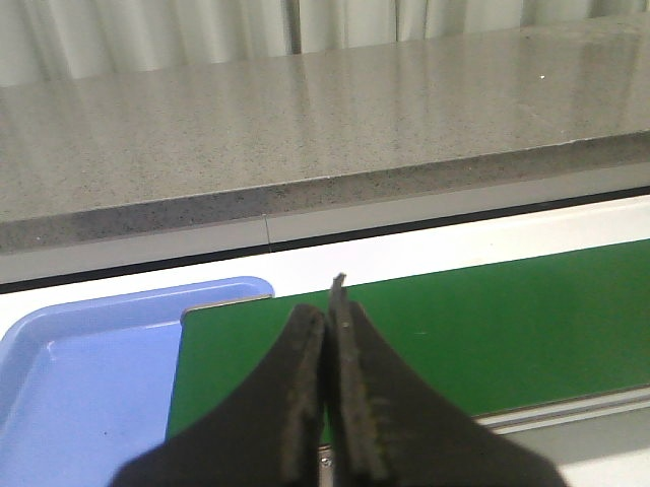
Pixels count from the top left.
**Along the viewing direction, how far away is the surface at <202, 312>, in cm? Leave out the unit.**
42.4

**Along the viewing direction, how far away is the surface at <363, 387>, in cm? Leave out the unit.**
7.5

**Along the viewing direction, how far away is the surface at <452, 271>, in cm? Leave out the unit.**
44.4

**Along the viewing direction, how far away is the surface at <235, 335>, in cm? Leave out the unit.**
40.0

